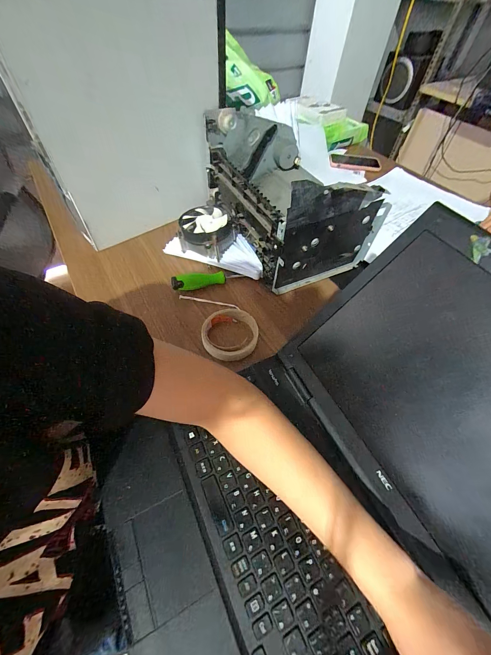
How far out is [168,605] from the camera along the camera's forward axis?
0.232m

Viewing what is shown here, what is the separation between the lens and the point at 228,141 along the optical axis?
0.525 m

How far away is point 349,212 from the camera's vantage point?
16.11 inches

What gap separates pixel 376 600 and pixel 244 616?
0.113 meters

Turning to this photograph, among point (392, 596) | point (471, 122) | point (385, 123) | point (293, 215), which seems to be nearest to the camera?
point (392, 596)

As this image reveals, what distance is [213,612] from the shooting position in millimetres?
230

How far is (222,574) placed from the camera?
244 millimetres

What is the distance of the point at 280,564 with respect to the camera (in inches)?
9.85

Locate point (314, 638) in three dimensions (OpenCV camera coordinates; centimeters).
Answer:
(5.8, 26.5, 22.4)

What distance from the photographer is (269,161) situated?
23.15 inches

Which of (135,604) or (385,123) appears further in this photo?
(385,123)

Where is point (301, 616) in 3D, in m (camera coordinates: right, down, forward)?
(0.050, 0.253, 0.230)

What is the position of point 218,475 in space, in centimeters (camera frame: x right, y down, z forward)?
(-3.0, 16.4, 29.1)

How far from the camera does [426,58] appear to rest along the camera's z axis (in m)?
1.410

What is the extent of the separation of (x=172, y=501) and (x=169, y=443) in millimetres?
56

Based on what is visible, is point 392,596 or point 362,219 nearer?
point 392,596

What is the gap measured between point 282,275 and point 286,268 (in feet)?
0.049

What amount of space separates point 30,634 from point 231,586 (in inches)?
6.09

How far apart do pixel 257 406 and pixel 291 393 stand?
0.354 feet

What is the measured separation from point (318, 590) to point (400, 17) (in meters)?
2.091

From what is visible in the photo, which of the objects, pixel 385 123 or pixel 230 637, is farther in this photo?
pixel 385 123

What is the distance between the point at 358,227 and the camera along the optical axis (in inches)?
17.73

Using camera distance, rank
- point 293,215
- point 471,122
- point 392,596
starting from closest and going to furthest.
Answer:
1. point 392,596
2. point 293,215
3. point 471,122
